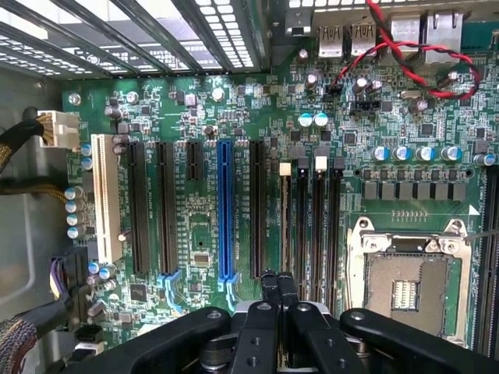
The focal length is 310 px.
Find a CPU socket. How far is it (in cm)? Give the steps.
Pixel: (406, 285)
Opposite edges: (346, 278), (470, 282)
Span in pixels = sqrt((470 - 346)^2 + (282 - 278)^2) = 124 px
Actual span ≈ 7.6 cm
Depth = focal length * actual span / span in pixels = 310 * 7.6 / 124 = 19.0 cm
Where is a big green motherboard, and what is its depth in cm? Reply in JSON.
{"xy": [195, 109], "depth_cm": 20.0}
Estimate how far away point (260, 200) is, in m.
0.198
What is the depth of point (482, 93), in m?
0.180
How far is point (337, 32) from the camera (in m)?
0.170
